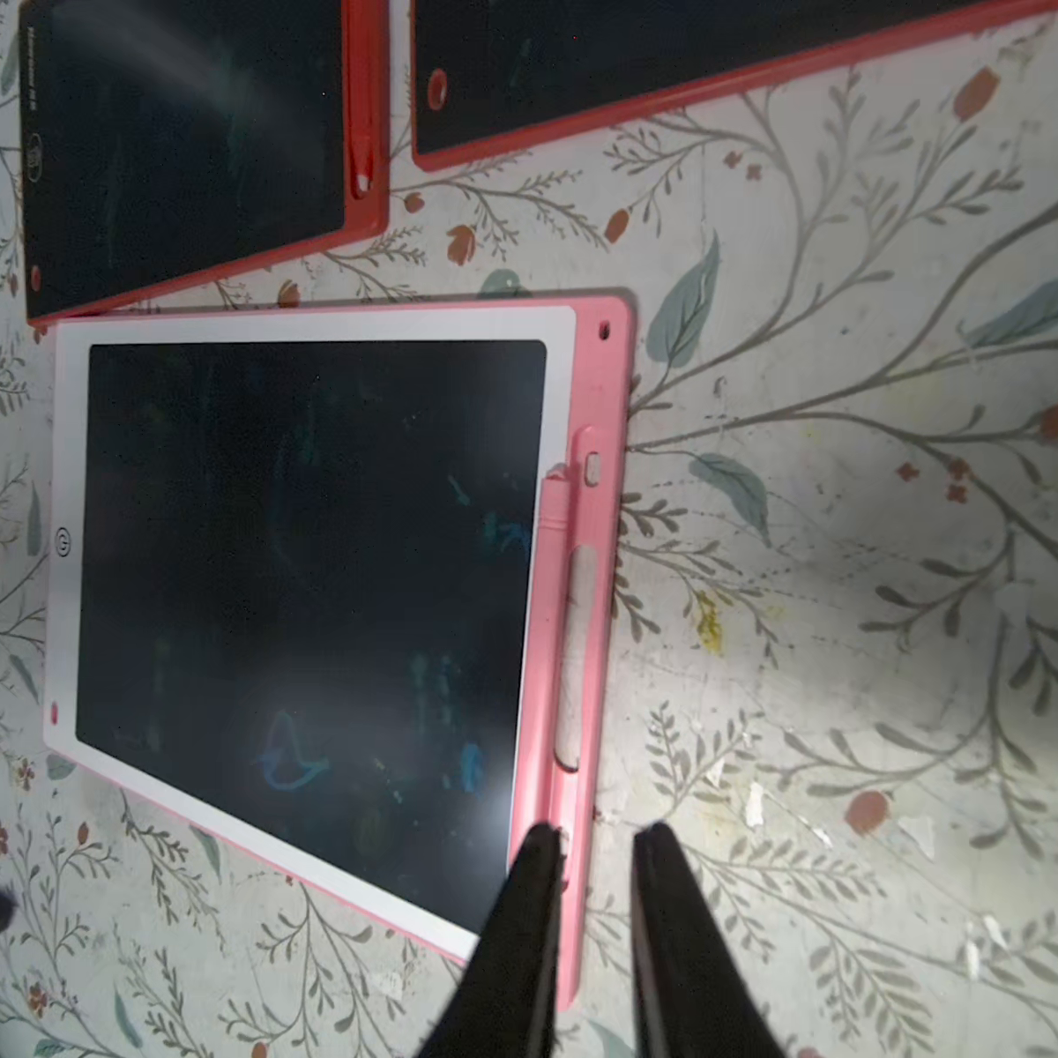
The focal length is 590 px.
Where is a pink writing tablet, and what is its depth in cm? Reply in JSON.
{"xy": [70, 515], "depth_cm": 26.7}
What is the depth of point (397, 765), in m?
0.192
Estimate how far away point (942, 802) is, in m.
0.131
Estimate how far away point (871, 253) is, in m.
0.135
